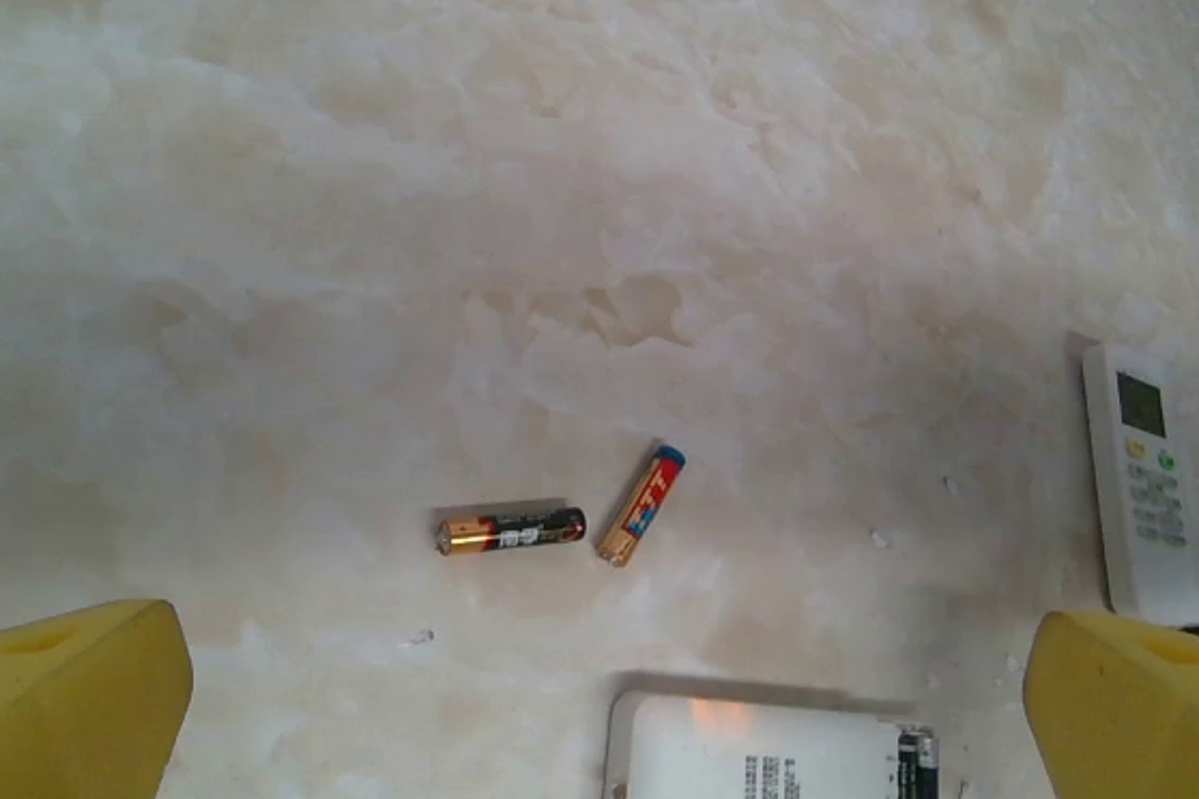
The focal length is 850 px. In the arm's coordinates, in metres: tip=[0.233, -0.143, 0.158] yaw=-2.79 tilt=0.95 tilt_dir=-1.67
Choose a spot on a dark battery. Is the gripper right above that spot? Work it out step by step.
Dark battery: at (473, 535)
Spot straight below the gripper: (303, 652)
Gap right in the picture ≈ 0.040 m
Gap up in the picture ≈ 0.030 m
Picture right, in the arm's axes = (cos(yaw), sin(yaw)) = (cos(-2.79), sin(-2.79)) = (-0.939, -0.344)
Picture up, in the arm's axes = (-sin(yaw), cos(yaw)) = (0.344, -0.939)
Move = gap right · picture right + gap up · picture up = 0.040 · (-0.939, -0.344) + 0.030 · (0.344, -0.939) = (-0.027, -0.042) m
Goal = tip + move = (0.233, -0.143) + (-0.027, -0.042) = (0.206, -0.185) m
Distance to move = √((-0.027)² + (-0.042)²) = 0.050 m
Lined up (within 0.02 m)? 0.050 ≥ 0.02, so no
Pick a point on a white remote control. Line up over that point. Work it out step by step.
White remote control: at (1137, 460)
Spot straight below the gripper: (303, 652)
Gap right in the picture ≈ 0.364 m
Gap up in the picture ≈ 0.086 m
Picture right, in the arm's axes = (cos(yaw), sin(yaw)) = (cos(-2.79), sin(-2.79)) = (-0.939, -0.344)
Picture up, in the arm's axes = (-sin(yaw), cos(yaw)) = (0.344, -0.939)
Move = gap right · picture right + gap up · picture up = 0.364 · (-0.939, -0.344) + 0.086 · (0.344, -0.939) = (-0.312, -0.206) m
Goal = tip + move = (0.233, -0.143) + (-0.312, -0.206) = (-0.079, -0.349) m
Distance to move = √((-0.312)² + (-0.206)²) = 0.374 m
Already lined up (within 0.02 m)? 0.374 ≥ 0.02, so no
